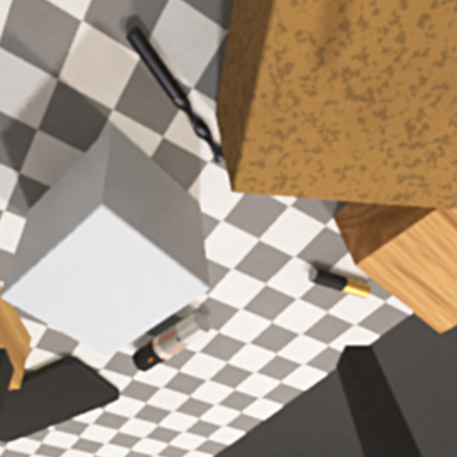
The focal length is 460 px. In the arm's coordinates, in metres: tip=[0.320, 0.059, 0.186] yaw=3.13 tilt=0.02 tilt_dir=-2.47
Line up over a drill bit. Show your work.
Drill bit: at (171, 87)
Going straight down, the gripper lands at: (166, 119)
Offset right in the image ≈ 0.003 m
Offset up in the image ≈ 0.018 m
Image right, in the arm's axes = (cos(yaw), sin(yaw)) = (cos(3.13), sin(3.13)) = (-1.000, 0.012)
Image up, in the arm's axes = (-sin(yaw), cos(yaw)) = (-0.012, -1.000)
Move = offset right * image right + offset up * image up = 0.003 * (-1.000, 0.012) + 0.018 * (-0.012, -1.000) = (-0.003, -0.018) m
Goal = tip + move = (0.320, 0.059) + (-0.003, -0.018) = (0.317, 0.041) m
Length of the move = sqrt((-0.003)^2 + (-0.018)^2) = 0.018 m
Lined up before moving (within 0.02 m)? 0.018 < 0.02, so yes
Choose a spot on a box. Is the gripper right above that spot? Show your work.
Box: at (109, 248)
Going straight down, the gripper lands at: (166, 119)
Offset right in the image ≈ -0.026 m
Offset up in the image ≈ -0.024 m
Image right, in the arm's axes = (cos(yaw), sin(yaw)) = (cos(3.13), sin(3.13)) = (-1.000, 0.012)
Image up, in the arm's axes = (-sin(yaw), cos(yaw)) = (-0.012, -1.000)
Move = offset right * image right + offset up * image up = -0.026 * (-1.000, 0.012) + (-0.024) * (-0.012, -1.000) = (0.026, 0.024) m
Goal = tip + move = (0.320, 0.059) + (0.026, 0.024) = (0.346, 0.083) m
Length of the move = sqrt(0.026^2 + 0.024^2) = 0.035 m
Lined up (within 0.02 m)? 0.035 >= 0.02, so no
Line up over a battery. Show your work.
Battery: at (340, 282)
Going straight down, the gripper lands at: (166, 119)
Offset right in the image ≈ 0.112 m
Offset up in the image ≈ -0.109 m
Image right, in the arm's axes = (cos(yaw), sin(yaw)) = (cos(3.13), sin(3.13)) = (-1.000, 0.012)
Image up, in the arm's axes = (-sin(yaw), cos(yaw)) = (-0.012, -1.000)
Move = offset right * image right + offset up * image up = 0.112 * (-1.000, 0.012) + (-0.109) * (-0.012, -1.000) = (-0.111, 0.110) m
Goal = tip + move = (0.320, 0.059) + (-0.111, 0.110) = (0.209, 0.169) m
Length of the move = sqrt((-0.111)^2 + 0.110^2) = 0.156 m
Lined up before moving (within 0.02 m)? 0.156 >= 0.02, so no
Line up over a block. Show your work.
Block: at (428, 260)
Going straight down, the gripper lands at: (166, 119)
Offset right in the image ≈ 0.137 m
Offset up in the image ≈ -0.059 m
Image right, in the arm's axes = (cos(yaw), sin(yaw)) = (cos(3.13), sin(3.13)) = (-1.000, 0.012)
Image up, in the arm's axes = (-sin(yaw), cos(yaw)) = (-0.012, -1.000)
Move = offset right * image right + offset up * image up = 0.137 * (-1.000, 0.012) + (-0.059) * (-0.012, -1.000) = (-0.136, 0.061) m
Goal = tip + move = (0.320, 0.059) + (-0.136, 0.061) = (0.184, 0.120) m
Length of the move = sqrt((-0.136)^2 + 0.061^2) = 0.149 m
Lined up before moving (within 0.02 m)? 0.149 >= 0.02, so no
